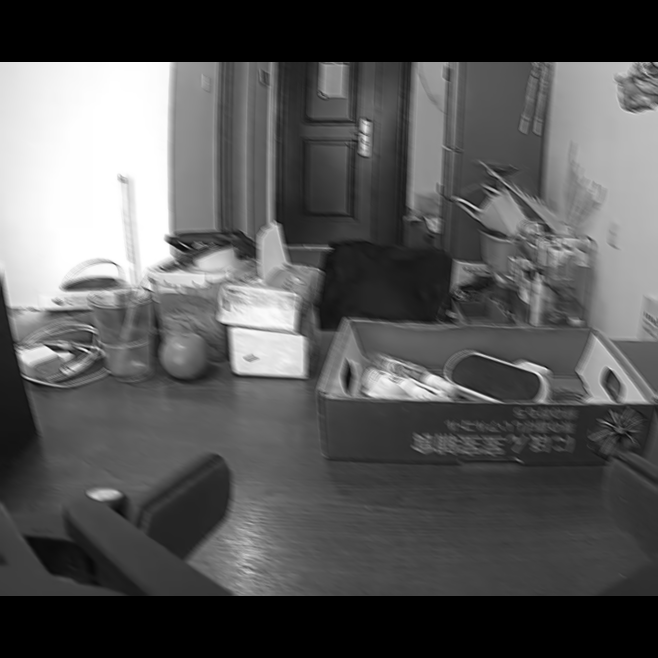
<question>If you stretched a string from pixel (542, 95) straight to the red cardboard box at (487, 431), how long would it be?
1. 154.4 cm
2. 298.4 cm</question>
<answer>2.</answer>
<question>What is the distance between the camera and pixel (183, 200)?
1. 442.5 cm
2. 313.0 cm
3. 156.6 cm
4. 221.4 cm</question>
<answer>2.</answer>
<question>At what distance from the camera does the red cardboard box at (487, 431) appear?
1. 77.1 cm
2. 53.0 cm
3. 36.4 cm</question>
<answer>2.</answer>
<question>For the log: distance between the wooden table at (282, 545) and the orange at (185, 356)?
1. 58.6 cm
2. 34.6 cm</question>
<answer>2.</answer>
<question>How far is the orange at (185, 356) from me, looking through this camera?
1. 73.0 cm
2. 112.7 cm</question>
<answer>1.</answer>
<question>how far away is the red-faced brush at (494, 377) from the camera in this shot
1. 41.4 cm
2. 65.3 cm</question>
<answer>2.</answer>
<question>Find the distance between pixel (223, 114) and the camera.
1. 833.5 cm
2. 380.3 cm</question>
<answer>2.</answer>
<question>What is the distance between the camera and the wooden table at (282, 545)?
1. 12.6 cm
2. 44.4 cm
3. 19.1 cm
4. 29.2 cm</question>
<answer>2.</answer>
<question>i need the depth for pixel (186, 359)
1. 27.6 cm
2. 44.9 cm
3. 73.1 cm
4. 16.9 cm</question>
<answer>3.</answer>
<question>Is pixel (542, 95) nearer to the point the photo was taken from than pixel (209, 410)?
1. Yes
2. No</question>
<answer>2.</answer>
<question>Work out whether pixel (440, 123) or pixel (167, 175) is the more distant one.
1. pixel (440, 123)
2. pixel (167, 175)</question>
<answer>1.</answer>
